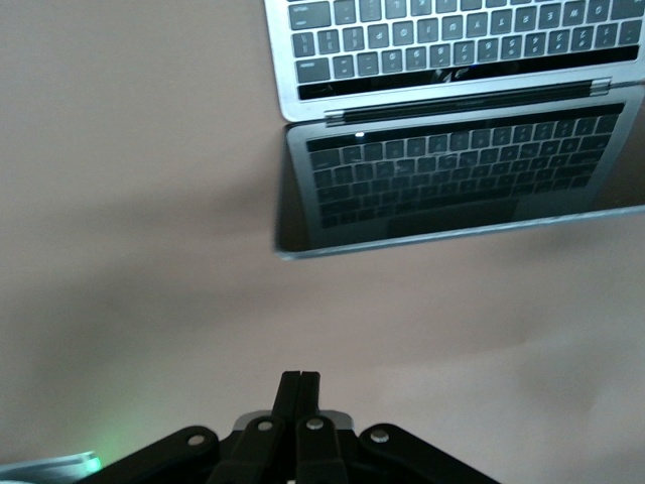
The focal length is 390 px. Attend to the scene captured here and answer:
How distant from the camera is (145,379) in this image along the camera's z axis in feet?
1.348

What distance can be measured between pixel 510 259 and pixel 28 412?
1.741 feet

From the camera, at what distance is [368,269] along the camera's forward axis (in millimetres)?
377

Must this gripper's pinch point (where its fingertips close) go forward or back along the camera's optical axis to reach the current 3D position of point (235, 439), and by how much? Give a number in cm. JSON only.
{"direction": "back", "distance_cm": 4.6}

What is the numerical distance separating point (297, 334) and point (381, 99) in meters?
0.237

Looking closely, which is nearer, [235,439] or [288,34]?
[235,439]

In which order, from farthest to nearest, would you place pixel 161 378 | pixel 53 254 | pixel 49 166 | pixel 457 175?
pixel 161 378
pixel 53 254
pixel 49 166
pixel 457 175

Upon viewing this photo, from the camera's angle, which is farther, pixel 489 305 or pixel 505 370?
pixel 505 370

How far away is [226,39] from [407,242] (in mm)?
226

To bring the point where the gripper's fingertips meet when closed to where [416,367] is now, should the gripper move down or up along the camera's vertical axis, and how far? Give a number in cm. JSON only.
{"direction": "down", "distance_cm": 7.1}

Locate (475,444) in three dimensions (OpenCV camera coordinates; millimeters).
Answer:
(186, 246, 483)

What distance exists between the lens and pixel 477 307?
40.1cm

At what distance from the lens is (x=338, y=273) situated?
37.6cm

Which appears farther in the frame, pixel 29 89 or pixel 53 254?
pixel 53 254

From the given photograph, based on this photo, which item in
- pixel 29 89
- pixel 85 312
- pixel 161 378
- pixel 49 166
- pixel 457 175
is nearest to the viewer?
pixel 457 175

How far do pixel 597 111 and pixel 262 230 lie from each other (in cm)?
29.8

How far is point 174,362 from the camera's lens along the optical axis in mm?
404

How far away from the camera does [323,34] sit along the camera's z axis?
11.48 inches

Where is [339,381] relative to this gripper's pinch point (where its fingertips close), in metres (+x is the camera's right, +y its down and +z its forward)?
(0.025, 0.086, 0.264)

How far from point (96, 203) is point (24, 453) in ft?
1.066

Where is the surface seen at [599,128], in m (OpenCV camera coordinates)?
(0.213, -0.092, 0.301)

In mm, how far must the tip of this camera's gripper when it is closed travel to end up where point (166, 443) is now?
66

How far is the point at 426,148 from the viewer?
29.8 centimetres

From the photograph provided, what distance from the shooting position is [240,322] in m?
0.390

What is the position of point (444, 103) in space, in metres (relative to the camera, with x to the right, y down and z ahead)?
(0.098, -0.117, 0.319)

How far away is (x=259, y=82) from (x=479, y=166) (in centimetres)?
18.0

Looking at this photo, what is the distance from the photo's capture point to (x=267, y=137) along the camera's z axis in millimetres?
323
